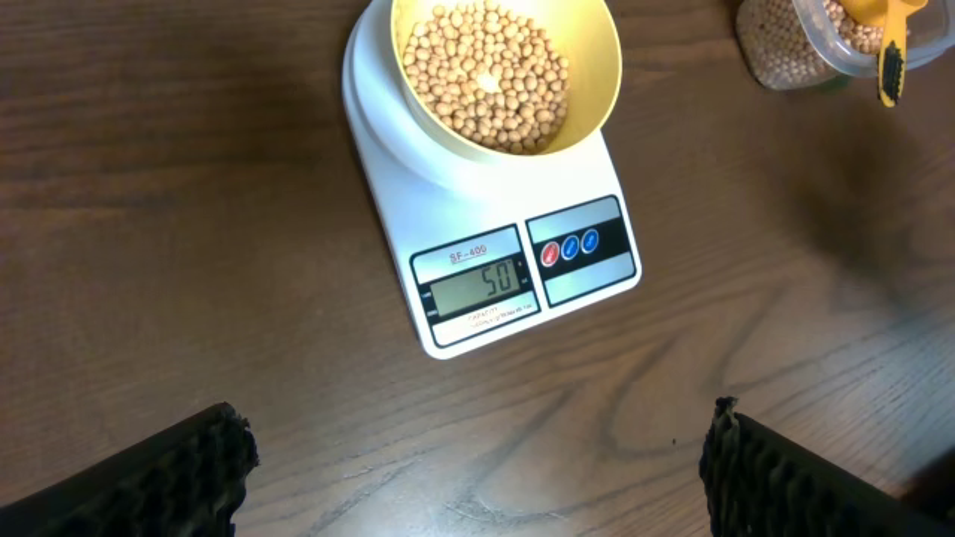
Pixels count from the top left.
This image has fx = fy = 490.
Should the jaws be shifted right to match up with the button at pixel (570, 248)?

Yes

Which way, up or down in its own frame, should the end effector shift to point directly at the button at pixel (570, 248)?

Down

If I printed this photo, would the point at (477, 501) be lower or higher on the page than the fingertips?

Lower

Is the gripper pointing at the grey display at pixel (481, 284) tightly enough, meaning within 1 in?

No

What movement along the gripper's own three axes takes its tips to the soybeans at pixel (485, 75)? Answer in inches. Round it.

Right 0 in, up 2 in, forward 8 in

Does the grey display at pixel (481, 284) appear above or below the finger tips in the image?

Above

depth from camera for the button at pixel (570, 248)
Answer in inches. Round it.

12 in

